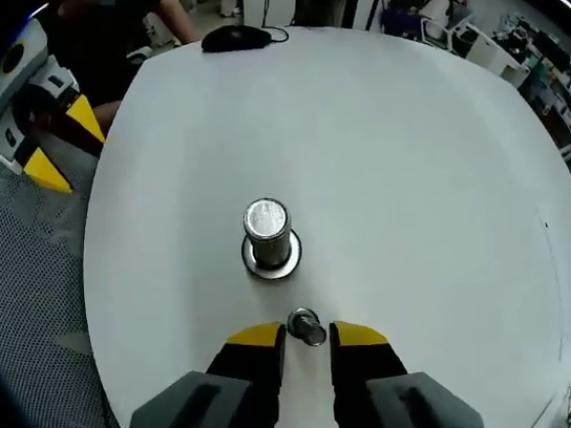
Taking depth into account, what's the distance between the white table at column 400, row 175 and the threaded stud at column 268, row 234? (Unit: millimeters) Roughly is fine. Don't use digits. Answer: one hundred forty-nine millimetres
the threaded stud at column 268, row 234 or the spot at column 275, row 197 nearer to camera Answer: the threaded stud at column 268, row 234
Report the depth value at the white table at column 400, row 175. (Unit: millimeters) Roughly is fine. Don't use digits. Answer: one hundred seventy-six millimetres
